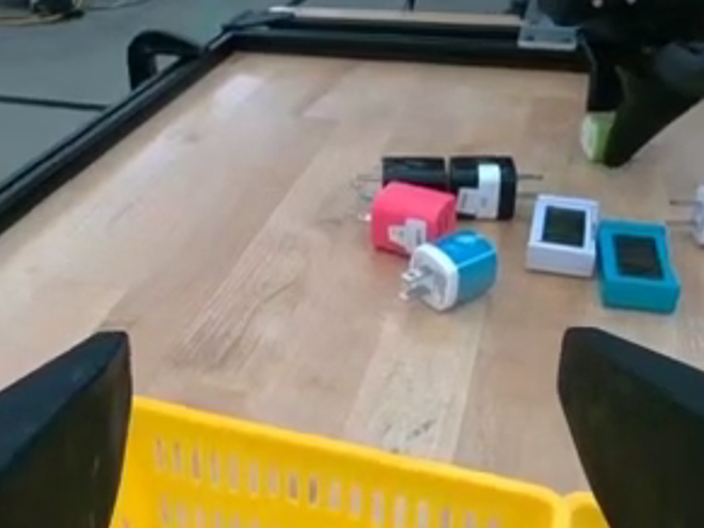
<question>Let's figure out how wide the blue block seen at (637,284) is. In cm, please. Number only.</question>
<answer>3.5</answer>
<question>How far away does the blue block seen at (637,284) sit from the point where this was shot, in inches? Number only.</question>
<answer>15.2</answer>
